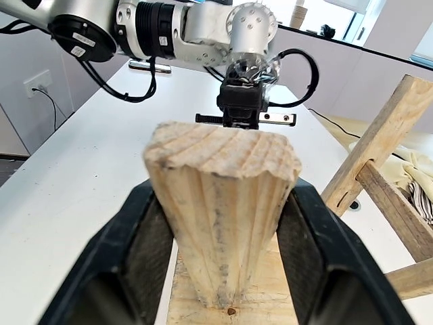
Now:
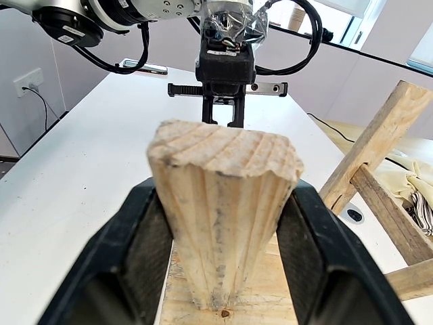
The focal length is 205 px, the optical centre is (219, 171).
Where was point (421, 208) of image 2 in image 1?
[418, 198]
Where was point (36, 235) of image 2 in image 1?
[53, 217]
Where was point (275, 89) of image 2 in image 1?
moved
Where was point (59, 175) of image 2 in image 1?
[72, 164]
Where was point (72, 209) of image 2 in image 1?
[85, 194]
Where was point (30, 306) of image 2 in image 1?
[48, 276]
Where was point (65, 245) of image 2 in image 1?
[80, 225]
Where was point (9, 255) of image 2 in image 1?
[29, 233]
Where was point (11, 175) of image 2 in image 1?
[28, 164]
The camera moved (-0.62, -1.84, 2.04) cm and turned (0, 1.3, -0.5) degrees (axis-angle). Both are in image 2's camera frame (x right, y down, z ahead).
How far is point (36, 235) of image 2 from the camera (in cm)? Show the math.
Match in image 1: (53, 217)
Lens distortion: small
With the camera's turn undone = (53, 217) rotated by (0, -1.3, 0.5) degrees = (45, 216)
Parallax in y = 216 - 235 = -19 px
Pixels from centre = 216 - 171 = 45 px
Depth = (focal length × move down - pixels from centre × move ahead) / parallax = (205 × (-1.84) - 45 × 2.04) / (-19) = (-377.2 - 91.8) / (-19) = -469 / (-19) = 24.7 cm
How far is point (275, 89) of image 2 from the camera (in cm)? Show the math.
Match in image 1: it moved, so can't triangulate
Depth ≈ 24.2 cm
